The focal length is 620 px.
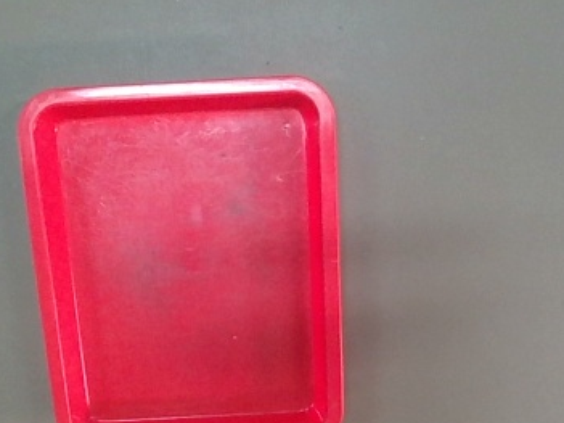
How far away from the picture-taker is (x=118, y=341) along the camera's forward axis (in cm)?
56.8

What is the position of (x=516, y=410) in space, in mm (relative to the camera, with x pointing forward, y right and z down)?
(593, 228, 194)

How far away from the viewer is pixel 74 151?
1.794 ft

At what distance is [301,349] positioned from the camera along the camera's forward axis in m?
0.58

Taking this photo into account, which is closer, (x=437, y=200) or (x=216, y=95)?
(x=216, y=95)

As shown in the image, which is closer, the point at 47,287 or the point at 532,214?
the point at 47,287

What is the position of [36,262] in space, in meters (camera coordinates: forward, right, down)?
(0.532, -0.214, 0.045)

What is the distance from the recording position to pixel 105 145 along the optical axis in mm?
548

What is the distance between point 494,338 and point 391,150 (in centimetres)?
20.4

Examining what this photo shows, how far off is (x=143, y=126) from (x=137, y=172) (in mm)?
41

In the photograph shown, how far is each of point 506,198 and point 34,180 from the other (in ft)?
1.36

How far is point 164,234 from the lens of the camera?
0.56m

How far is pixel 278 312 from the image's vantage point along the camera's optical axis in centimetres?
57.2

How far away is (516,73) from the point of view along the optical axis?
0.56m

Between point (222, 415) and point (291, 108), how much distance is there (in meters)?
0.29

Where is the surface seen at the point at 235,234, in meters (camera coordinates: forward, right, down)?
(0.562, -0.042, 0.021)

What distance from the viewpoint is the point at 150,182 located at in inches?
21.78

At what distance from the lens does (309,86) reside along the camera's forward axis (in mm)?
527

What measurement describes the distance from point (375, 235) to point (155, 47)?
0.25 metres

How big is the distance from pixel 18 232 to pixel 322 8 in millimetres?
331

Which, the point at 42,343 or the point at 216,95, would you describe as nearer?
the point at 216,95
